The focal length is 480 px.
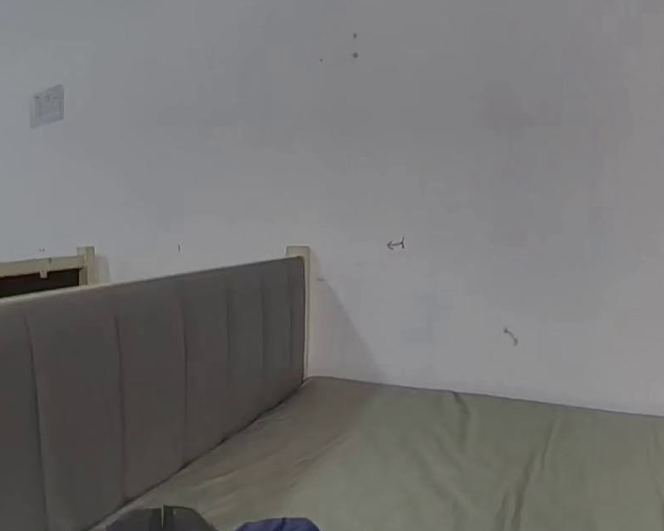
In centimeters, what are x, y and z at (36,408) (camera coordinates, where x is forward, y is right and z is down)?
(47.4, -34.4, 17.2)

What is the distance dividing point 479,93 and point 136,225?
1.182 metres

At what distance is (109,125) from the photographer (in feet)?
5.205

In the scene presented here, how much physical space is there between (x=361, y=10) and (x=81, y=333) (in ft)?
3.971

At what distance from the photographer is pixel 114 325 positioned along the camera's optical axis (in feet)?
2.004

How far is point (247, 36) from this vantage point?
1.418 metres

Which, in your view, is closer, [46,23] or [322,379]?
[322,379]

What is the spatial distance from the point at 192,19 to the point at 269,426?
1314 millimetres

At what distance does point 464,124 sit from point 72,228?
1438mm

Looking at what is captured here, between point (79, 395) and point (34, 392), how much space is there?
0.248ft

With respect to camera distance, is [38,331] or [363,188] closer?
[38,331]

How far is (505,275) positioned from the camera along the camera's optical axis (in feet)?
4.130

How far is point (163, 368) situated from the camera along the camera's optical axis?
719 millimetres

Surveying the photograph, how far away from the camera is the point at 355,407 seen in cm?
114.6

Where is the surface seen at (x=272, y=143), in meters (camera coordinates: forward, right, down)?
(1.422, -0.165, -0.367)

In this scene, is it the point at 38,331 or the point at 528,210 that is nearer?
the point at 38,331

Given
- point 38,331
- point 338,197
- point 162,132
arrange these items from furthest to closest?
1. point 162,132
2. point 338,197
3. point 38,331

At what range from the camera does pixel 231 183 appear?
1.467 metres

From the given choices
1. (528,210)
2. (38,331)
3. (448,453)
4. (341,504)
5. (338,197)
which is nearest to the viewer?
(38,331)

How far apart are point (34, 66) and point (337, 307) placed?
1.624m

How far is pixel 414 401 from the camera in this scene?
3.932 feet

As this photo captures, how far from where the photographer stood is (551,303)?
1224mm

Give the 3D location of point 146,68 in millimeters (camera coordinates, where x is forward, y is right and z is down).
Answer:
(1531, -605, -717)
